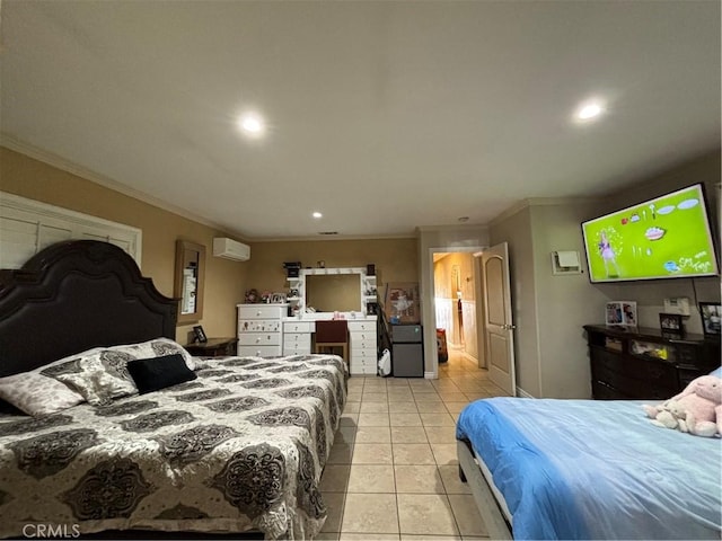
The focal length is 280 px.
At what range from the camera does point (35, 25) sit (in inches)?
45.1

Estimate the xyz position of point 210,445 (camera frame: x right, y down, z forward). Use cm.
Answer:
(-65, 76, 122)

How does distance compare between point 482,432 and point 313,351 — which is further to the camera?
point 313,351

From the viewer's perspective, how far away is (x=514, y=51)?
128 centimetres

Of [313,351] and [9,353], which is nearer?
[9,353]

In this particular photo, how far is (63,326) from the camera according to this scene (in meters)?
2.07

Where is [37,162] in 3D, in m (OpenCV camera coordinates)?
(-2.42, -0.81, 2.11)

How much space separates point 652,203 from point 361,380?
13.3 feet

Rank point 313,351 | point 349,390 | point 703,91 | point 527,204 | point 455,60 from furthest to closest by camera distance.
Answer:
point 313,351 > point 349,390 > point 527,204 > point 703,91 > point 455,60

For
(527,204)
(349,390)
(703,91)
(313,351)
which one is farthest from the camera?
(313,351)

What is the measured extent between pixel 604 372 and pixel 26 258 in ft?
16.7

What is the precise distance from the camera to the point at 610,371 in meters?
2.80

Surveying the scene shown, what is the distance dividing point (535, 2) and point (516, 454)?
187cm

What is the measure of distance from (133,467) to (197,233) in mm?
3364

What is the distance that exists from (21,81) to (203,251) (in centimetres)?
269

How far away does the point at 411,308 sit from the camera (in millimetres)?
5191

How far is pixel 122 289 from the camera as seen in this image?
254cm

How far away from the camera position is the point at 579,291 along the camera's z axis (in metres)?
3.26

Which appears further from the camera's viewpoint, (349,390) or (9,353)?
(349,390)

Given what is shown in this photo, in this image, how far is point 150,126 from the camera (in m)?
1.84

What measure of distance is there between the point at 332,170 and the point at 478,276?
3.87 m

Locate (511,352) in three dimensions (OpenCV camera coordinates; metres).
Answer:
(1.95, 1.06, 3.65)

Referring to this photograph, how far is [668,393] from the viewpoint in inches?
87.3
